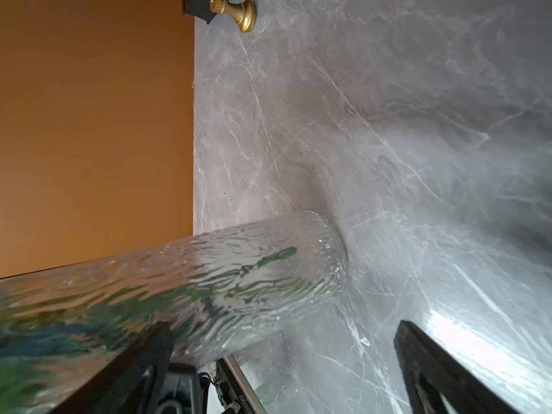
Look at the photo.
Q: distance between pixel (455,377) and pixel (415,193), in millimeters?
102 mm

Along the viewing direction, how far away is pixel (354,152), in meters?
0.175 m

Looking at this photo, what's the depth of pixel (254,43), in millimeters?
267 mm

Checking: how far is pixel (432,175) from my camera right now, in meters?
0.135 m

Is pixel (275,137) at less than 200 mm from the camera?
No

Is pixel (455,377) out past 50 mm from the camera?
Yes

